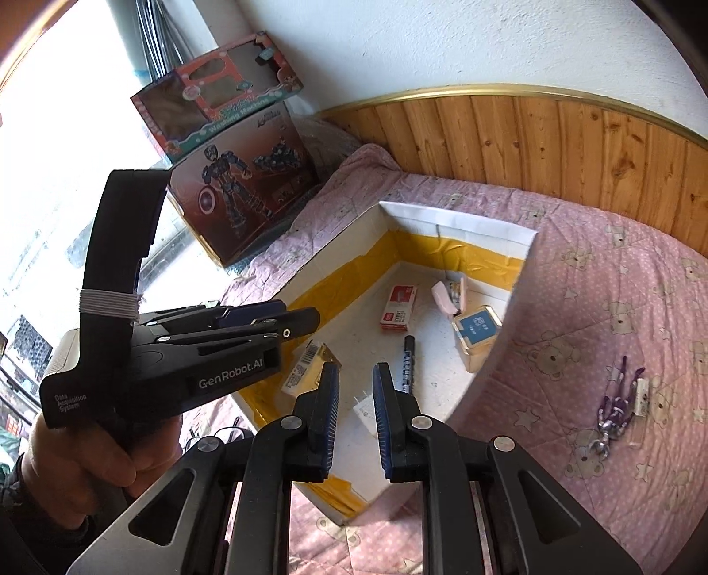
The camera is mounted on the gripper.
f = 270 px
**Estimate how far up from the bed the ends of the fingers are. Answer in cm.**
17.9

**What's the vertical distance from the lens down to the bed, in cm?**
29.1

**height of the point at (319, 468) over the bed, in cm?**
21.8

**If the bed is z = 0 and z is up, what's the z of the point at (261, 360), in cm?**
20.9

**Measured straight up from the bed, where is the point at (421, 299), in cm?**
0.0

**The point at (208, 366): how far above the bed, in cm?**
23.0

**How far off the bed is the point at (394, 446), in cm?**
20.9

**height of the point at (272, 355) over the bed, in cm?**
20.5

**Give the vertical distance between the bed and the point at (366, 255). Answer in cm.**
6.5

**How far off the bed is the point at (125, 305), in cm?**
26.7

